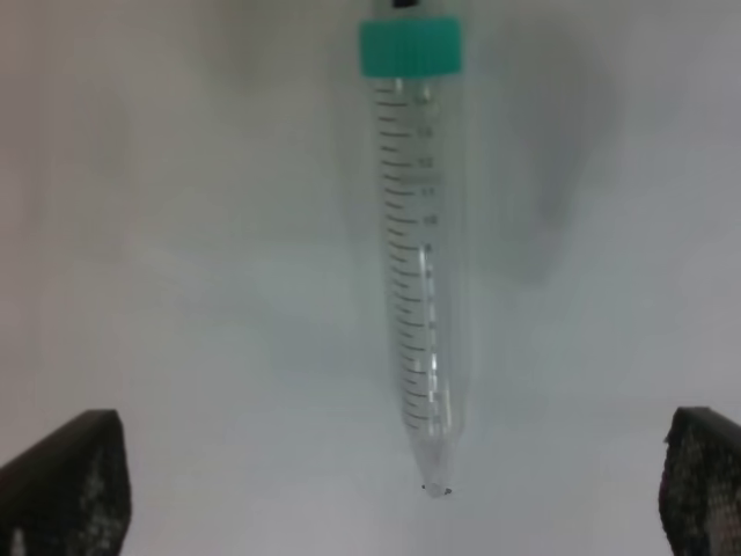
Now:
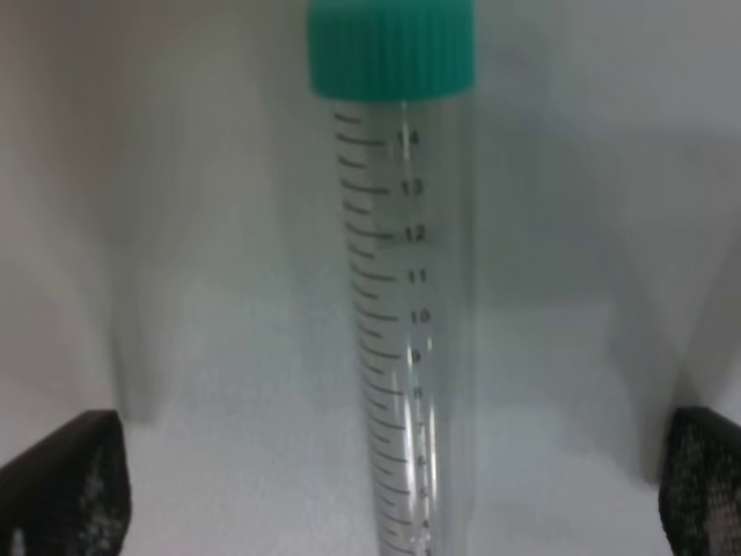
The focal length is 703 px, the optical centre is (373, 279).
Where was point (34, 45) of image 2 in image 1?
[181, 48]
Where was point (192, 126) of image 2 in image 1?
[281, 101]
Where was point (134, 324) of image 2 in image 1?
[233, 242]
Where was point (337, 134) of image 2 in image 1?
[377, 102]
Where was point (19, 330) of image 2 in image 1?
[152, 247]
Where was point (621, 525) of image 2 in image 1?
[574, 392]
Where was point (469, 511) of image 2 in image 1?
[465, 383]
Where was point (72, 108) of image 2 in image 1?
[203, 89]
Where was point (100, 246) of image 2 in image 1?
[213, 185]
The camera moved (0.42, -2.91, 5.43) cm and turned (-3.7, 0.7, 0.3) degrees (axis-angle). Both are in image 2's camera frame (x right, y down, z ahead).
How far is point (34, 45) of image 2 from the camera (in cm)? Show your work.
In image 1: (181, 48)
Lens distortion: small
Without the rotation = (181, 48) rotated by (3.7, -0.7, -0.3) degrees = (166, -3)
Parallax in x = 166 − 34 = 132 px
Pixels from centre = 166 − 373 = -207 px
Depth = (focal length × move right − pixels from centre × move ahead) ÷ parallax = (703 × 0.42 − (-207) × 5.43) ÷ 132 = (295.26 − (-1124.01)) ÷ 132 = 1419.27 ÷ 132 = 10.8 cm
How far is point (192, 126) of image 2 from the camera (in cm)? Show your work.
In image 1: (281, 101)
Lens distortion: small
Without the rotation = (281, 101) rotated by (3.7, -0.7, -0.3) degrees = (269, 52)
Parallax in x = 269 − 192 = 77 px
Pixels from centre = 269 − 373 = -104 px
Depth = (focal length × move right − pixels from centre × move ahead) ÷ parallax = (703 × 0.42 − (-104) × 5.43) ÷ 77 = (295.26 − (-564.72)) ÷ 77 = 859.98 ÷ 77 = 11.2 cm
